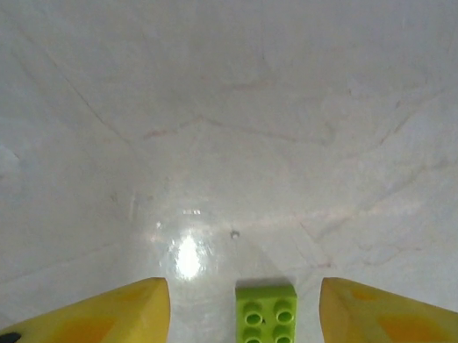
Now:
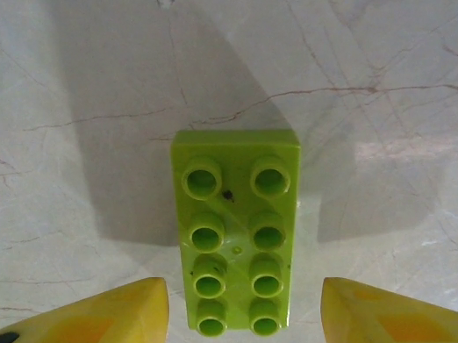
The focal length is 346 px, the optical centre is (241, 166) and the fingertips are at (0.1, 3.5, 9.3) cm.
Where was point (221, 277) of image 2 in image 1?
out of view
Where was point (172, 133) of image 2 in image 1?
[235, 291]
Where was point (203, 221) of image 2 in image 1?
[251, 334]
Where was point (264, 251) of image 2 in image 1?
out of view
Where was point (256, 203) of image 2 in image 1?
[276, 324]
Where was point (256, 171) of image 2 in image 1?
[278, 312]
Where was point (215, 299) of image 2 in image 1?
out of view
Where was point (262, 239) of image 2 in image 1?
[280, 342]
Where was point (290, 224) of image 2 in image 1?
[293, 333]
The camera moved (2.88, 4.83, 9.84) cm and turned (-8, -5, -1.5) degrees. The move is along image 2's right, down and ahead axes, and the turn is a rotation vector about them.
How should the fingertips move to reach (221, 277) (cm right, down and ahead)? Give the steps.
Match in image 1: out of view, so can't triangulate
Depth by eye: about 9.3 cm
Right of the camera = (x - centre x) * depth / focal length = (221 - 241) * 9.3 / 346 = -0.5 cm
Down from the camera = (y - centre y) * depth / focal length = (277 - 166) * 9.3 / 346 = 3.0 cm
Offset = (right, down, depth) - fingertips = (-0.5, 3.0, 9.3) - (0.1, 3.5, 9.3) = (-0.6, -0.5, 0.0) cm
Between the fingers? yes
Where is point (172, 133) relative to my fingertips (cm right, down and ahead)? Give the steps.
Match in image 1: (235, 291)
Lens distortion: small
Without the rotation = (235, 291) rotated by (8, 5, 1.5) degrees = (262, 239)
Disparity in y = 239 - 133 = 106 px
Pixels from centre = 239 - 166 = 73 px
Depth = (focal length * move down - pixels from centre * move ahead) / disparity = (346 * 4.83 - 73 * 9.84) / 106 = (1671.18 - 718.32) / 106 = 952.86 / 106 = 9.0 cm
Right of the camera = (x - centre x) * depth / focal length = (172 - 241) * 9.0 / 346 = -1.8 cm
Down from the camera = (y - centre y) * depth / focal length = (133 - 166) * 9.0 / 346 = -0.9 cm
Offset = (right, down, depth) - fingertips = (-1.8, -0.9, 9.0) - (0.1, 3.5, 9.3) = (-1.9, -4.4, -0.3) cm
Between the fingers? no
